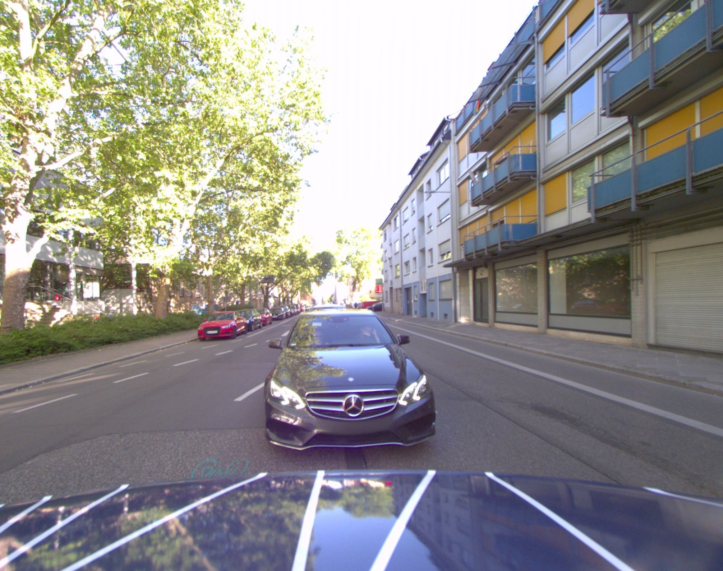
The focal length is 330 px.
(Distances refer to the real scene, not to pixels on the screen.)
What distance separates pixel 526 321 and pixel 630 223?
619 centimetres

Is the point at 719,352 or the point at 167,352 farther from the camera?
the point at 167,352

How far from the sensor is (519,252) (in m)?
15.3

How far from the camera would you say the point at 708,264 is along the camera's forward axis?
28.1 feet

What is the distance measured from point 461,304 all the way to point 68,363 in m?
20.0

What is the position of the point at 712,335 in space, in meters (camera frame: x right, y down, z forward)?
(7.84, 1.20, 8.42)

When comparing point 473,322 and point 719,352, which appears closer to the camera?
point 719,352

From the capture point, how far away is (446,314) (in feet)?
81.0

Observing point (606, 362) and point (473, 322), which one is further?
point (473, 322)

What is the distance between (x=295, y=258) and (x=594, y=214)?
3069 cm

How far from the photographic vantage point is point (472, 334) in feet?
53.6

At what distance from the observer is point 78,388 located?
6.56 metres

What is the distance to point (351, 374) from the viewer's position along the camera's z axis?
11.9 feet

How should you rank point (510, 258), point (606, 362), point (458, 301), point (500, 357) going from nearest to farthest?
point (606, 362) → point (500, 357) → point (510, 258) → point (458, 301)

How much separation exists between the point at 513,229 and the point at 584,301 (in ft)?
24.4

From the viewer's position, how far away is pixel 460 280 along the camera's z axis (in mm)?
21847

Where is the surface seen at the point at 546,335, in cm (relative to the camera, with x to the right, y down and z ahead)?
(712, 203, 1378)

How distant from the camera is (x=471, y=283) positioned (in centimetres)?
2026

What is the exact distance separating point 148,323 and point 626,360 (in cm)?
1933

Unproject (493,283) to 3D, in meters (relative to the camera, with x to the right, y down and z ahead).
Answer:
(6.62, -0.03, 17.90)

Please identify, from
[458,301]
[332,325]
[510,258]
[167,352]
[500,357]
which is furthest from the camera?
[458,301]

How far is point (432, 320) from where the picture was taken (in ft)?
87.8

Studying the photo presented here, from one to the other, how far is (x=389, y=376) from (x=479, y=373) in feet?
17.3
